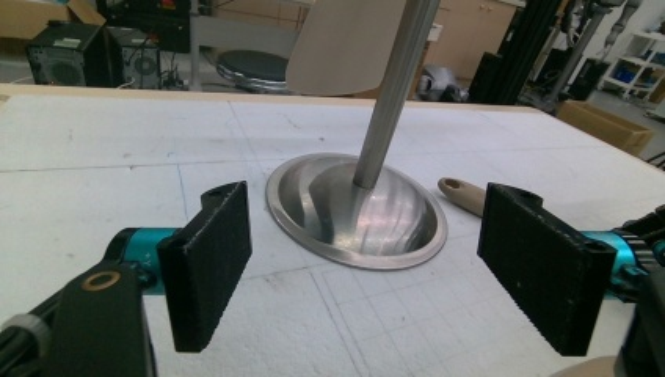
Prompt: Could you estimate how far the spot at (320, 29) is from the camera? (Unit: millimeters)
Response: That's 216 millimeters.

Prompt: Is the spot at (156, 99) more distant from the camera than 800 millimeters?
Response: Nope

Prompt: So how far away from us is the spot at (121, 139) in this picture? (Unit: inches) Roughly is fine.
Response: Roughly 11 inches from the viewpoint.

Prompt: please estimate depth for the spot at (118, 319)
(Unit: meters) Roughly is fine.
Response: Its depth is about 0.05 meters.

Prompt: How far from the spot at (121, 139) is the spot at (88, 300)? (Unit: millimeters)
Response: It comes to 279 millimeters.

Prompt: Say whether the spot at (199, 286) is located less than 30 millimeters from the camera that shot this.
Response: Nope

